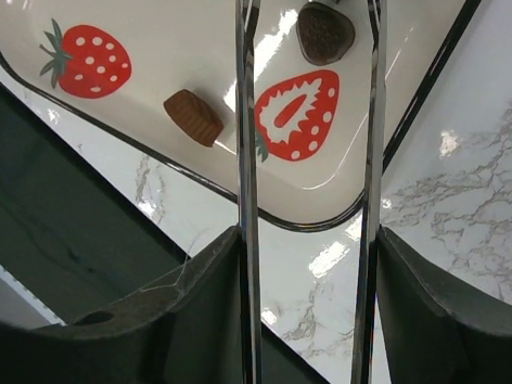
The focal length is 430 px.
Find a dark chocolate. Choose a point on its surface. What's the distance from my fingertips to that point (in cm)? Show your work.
Where the fingertips would meet: at (308, 237), depth ≈ 14.9 cm
Dark chocolate: at (327, 35), depth ≈ 21.9 cm
Ahead = object depth - fingertip depth = 21.9 - 14.9 = 7.0 cm
Right of the fingertips ≈ 0.9 cm
Down from the fingertips ≈ -9.5 cm
Straight-line distance = sqrt(ahead^2 + right^2 + down^2) = sqrt(7.0^2 + 0.9^2 + (-9.5)^2) = 11.8 cm
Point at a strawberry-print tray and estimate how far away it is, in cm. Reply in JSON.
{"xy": [110, 11], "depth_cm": 25.6}
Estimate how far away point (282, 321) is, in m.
0.291
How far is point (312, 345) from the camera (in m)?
0.291
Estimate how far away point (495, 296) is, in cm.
25.4
